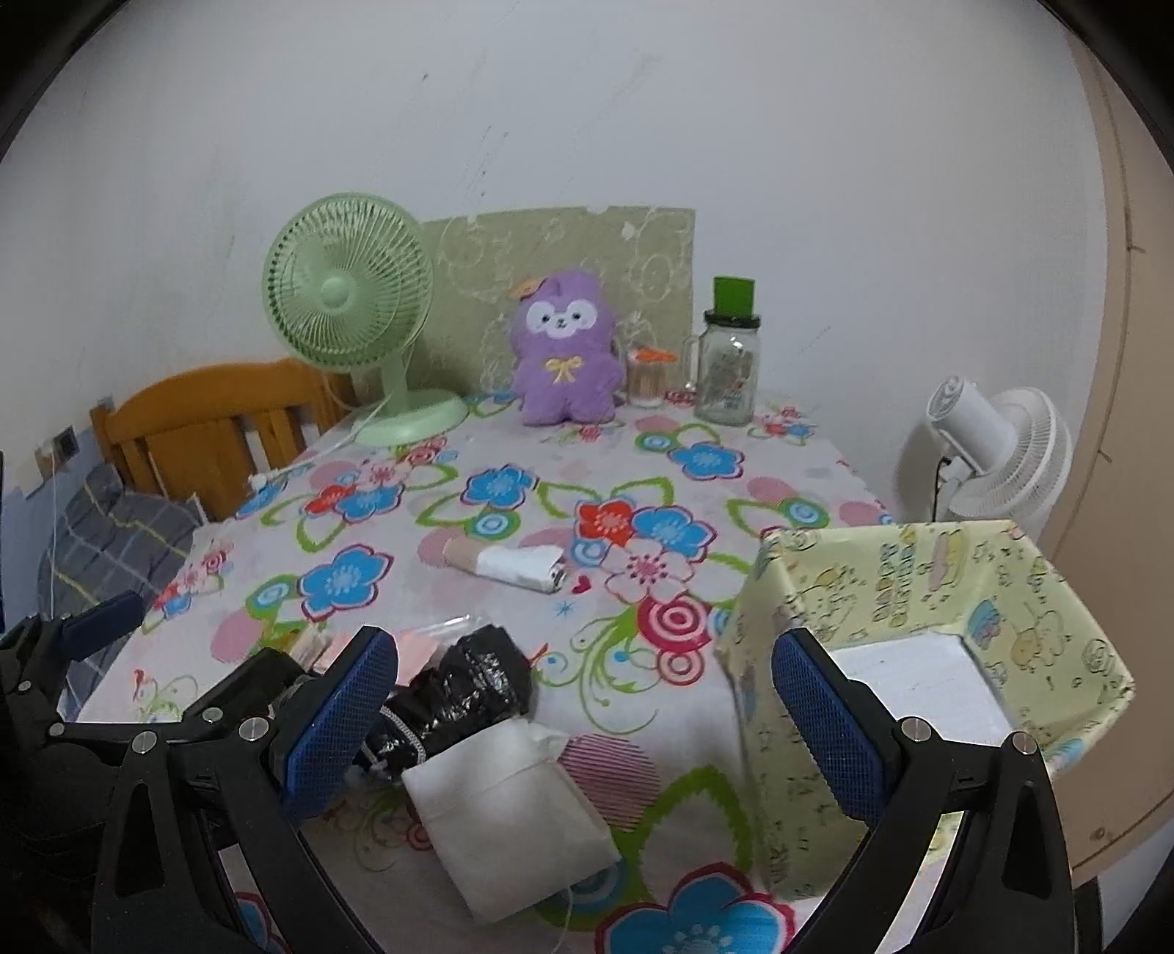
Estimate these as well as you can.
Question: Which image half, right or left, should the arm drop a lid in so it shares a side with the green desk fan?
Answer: left

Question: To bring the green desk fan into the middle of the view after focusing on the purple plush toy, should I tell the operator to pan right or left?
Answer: left

